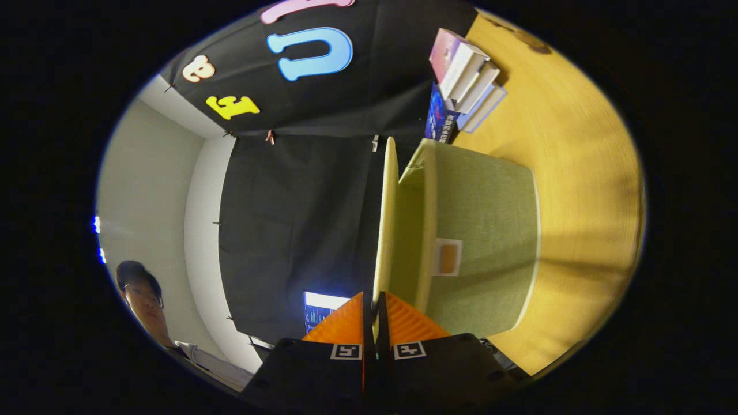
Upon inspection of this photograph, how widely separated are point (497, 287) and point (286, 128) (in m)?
1.405

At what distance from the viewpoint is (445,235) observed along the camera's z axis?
17.0cm

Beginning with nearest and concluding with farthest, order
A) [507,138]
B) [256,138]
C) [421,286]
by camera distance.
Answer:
1. [421,286]
2. [507,138]
3. [256,138]

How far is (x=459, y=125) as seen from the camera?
358 millimetres

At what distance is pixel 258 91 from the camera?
0.633m

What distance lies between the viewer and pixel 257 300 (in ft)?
3.297

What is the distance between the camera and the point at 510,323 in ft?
0.520

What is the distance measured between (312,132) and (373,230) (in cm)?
81.7

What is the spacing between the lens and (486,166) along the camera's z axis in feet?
0.601

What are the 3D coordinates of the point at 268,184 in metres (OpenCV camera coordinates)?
(-0.699, -0.237, 1.104)

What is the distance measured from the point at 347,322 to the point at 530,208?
24.6 centimetres

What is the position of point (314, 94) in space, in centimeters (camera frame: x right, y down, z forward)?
(-29.5, -68.4, 71.4)

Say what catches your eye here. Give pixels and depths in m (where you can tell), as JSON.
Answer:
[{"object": "storage box", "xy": [484, 242], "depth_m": 0.171}, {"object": "wooden table", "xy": [576, 173]}, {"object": "small label holder", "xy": [448, 257], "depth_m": 0.167}]

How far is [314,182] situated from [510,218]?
1.050 m

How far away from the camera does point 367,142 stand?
1.060 m

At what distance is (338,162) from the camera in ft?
3.503

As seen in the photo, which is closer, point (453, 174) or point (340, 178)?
point (453, 174)
